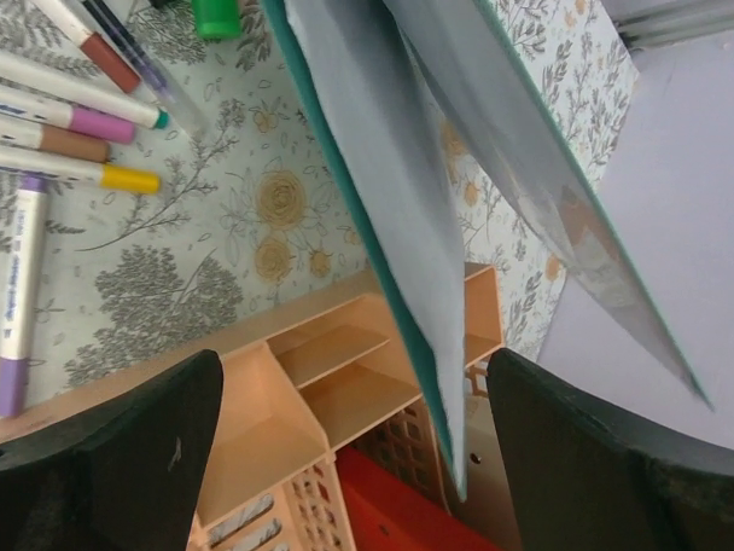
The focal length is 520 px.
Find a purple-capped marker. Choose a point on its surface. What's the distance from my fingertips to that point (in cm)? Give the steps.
Where the fingertips would meet: pixel (353, 360), depth: about 14.9 cm
Purple-capped marker: pixel (33, 202), depth: about 25.7 cm
Forward = object depth - fingertip depth = 25.7 - 14.9 = 10.8 cm
Right of the fingertips: about -16.0 cm
Down from the fingertips: about -6.5 cm
Distance = sqrt(forward^2 + right^2 + down^2) = sqrt(10.8^2 + (-16.0)^2 + (-6.5)^2) = 20.4 cm
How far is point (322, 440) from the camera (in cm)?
29.6
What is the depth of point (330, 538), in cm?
34.9
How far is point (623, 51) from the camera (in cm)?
59.9
